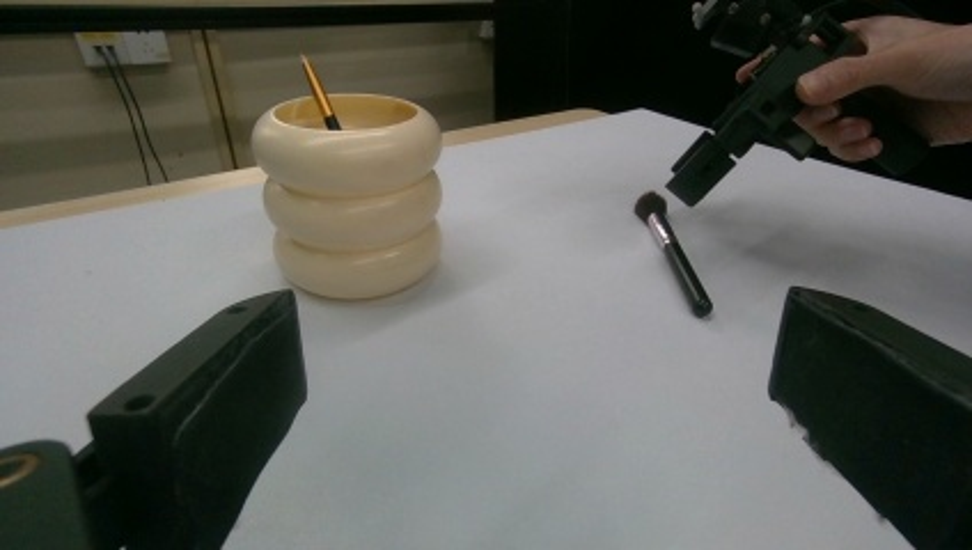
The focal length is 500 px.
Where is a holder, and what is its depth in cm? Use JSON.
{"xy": [342, 195], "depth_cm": 25.4}
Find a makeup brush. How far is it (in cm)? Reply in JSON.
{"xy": [677, 250], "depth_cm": 34.4}
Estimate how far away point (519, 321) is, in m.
0.28
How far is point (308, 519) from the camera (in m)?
0.18
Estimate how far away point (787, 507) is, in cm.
19.4
